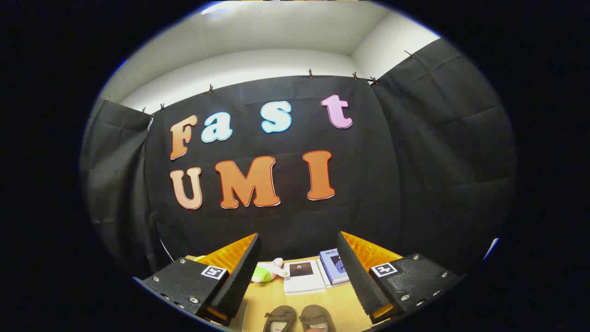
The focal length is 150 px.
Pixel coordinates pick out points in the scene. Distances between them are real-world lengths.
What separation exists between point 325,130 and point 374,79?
2.780ft

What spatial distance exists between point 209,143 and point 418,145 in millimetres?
1343

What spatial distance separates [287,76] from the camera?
36.96 inches

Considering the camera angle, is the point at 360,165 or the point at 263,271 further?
the point at 360,165

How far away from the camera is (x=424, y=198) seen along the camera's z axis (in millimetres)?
678

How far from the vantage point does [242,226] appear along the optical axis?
0.785 metres

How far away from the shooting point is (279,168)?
0.838 m

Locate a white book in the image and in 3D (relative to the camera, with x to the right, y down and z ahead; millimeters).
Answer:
(302, 275), at (12, 506, 498)

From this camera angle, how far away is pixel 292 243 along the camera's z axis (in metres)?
0.790

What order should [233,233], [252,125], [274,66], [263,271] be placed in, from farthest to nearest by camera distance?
[274,66] → [252,125] → [233,233] → [263,271]

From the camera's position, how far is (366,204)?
0.843 metres

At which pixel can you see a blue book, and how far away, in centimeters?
[334, 265], 46.9 centimeters

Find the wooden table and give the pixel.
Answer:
[276, 299]

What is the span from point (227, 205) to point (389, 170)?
104.9 cm

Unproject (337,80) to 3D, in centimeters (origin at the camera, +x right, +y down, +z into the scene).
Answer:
(30.2, -83.8, 96.6)

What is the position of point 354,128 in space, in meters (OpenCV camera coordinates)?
(0.361, -0.330, 0.909)

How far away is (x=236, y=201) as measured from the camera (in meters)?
0.797

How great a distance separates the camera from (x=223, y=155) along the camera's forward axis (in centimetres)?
83.2

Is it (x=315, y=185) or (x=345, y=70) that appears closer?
(x=315, y=185)

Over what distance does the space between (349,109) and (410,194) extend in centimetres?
77.9
